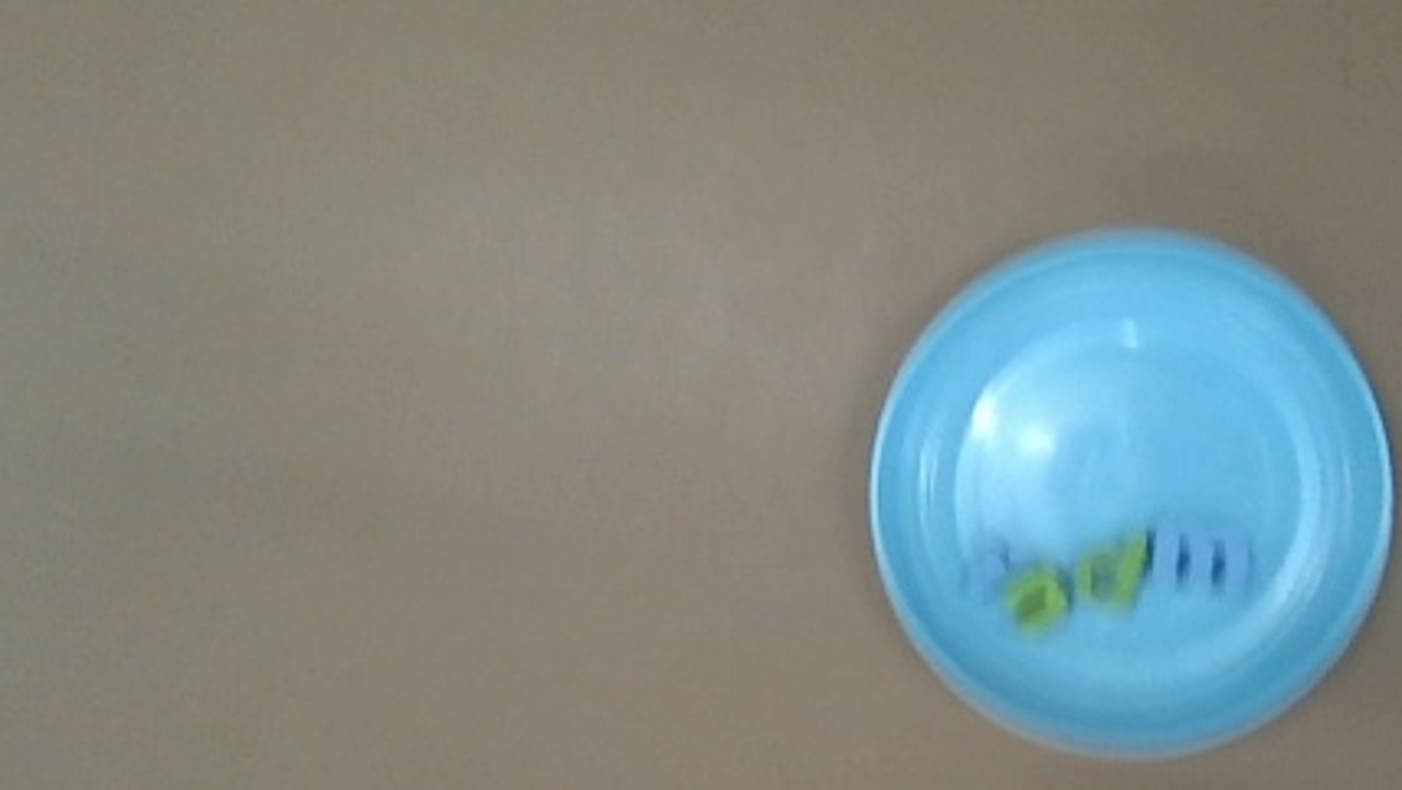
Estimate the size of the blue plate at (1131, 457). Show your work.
Real span ≈ 20.6 cm
Edges: (1131, 231), (1131, 755)
Apparent span = 755 - 231 = 524 px
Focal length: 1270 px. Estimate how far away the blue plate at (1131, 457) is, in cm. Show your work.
Depth = focal length × real span / apparent span = 1270 × 20.6 / 524 = 49.9 cm
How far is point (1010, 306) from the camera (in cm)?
51.0
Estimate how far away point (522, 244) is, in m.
0.56
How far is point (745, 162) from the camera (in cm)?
54.3
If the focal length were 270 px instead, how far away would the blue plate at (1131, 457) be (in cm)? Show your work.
Depth = focal length × real span / apparent span = 270 × 20.6 / 524 = 10.6 cm
